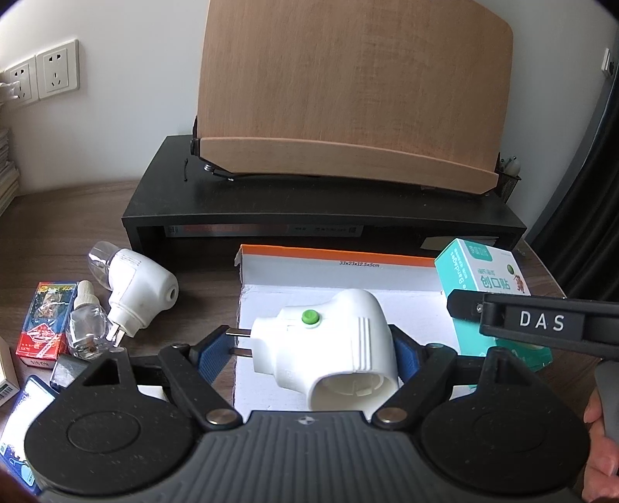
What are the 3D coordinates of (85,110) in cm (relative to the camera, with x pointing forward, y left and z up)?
(28.6, 33.0, 22.8)

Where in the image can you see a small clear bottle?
[85,325]

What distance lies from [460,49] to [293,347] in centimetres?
36.8

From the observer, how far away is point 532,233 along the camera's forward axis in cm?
67.9

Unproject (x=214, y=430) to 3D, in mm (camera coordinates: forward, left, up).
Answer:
(56, 22, -38)

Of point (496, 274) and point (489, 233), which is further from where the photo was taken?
point (489, 233)

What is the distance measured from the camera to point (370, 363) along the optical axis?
0.100m

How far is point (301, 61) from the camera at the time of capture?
228 mm

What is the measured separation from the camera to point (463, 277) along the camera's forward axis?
0.168m

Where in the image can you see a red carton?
(45, 321)

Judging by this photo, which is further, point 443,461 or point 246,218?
point 246,218

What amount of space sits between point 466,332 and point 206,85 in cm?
29.1

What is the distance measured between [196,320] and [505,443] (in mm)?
242

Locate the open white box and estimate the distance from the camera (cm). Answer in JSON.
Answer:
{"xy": [348, 279], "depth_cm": 27.8}

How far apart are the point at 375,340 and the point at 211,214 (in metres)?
0.176

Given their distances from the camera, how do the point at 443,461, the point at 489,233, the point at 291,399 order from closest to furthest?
1. the point at 443,461
2. the point at 291,399
3. the point at 489,233

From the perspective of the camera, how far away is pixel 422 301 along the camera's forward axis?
0.950 ft

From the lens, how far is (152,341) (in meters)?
0.215

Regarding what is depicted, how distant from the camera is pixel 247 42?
20.7cm

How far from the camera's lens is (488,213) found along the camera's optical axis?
319 millimetres
